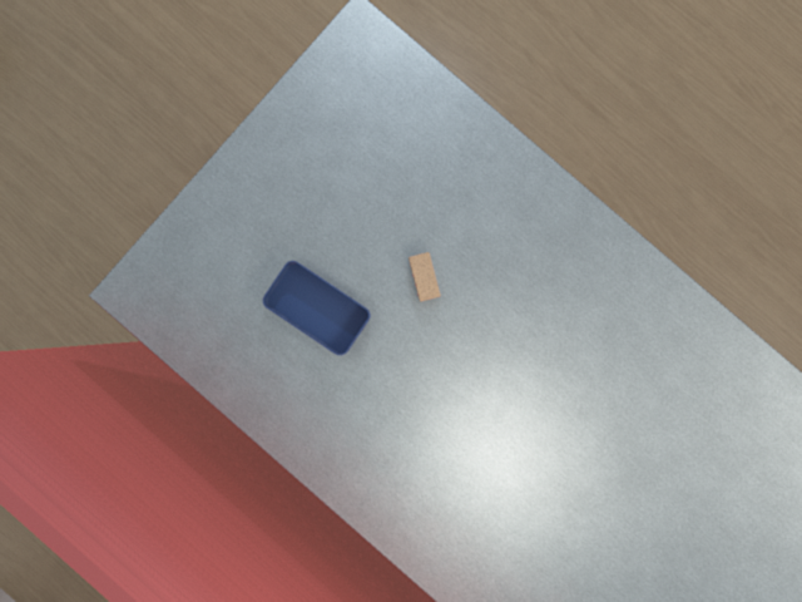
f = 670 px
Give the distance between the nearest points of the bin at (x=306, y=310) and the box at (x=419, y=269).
~83 mm

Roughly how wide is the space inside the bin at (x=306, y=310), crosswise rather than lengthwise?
~84 mm

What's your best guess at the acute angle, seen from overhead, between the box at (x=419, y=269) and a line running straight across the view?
~75°

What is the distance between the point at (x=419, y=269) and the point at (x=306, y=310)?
~197 mm

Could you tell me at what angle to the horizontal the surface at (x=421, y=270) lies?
~0°

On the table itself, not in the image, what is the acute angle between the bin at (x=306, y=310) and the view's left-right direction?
~34°

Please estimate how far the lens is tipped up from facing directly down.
~2°

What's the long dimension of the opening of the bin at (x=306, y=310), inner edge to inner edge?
~156 mm

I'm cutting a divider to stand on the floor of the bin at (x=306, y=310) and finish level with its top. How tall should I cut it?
~32 mm

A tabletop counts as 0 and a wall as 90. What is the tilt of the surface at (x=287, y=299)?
~0°

